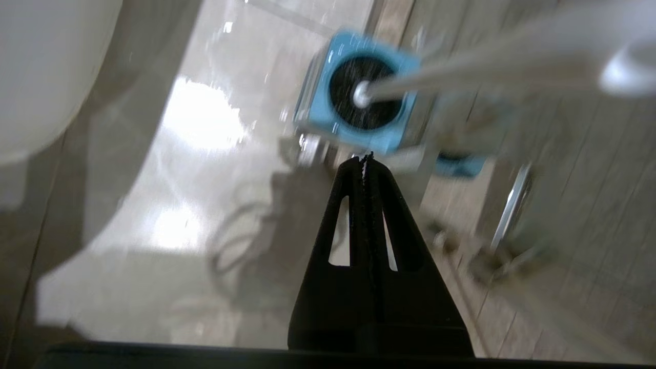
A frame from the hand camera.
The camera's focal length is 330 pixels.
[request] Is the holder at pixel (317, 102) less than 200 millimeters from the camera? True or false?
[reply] False.
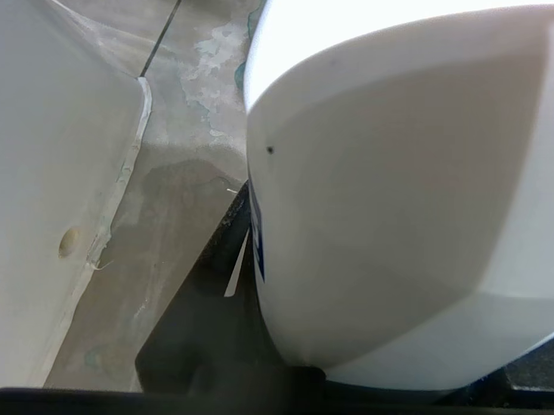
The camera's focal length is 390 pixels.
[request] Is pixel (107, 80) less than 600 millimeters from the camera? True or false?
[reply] True.
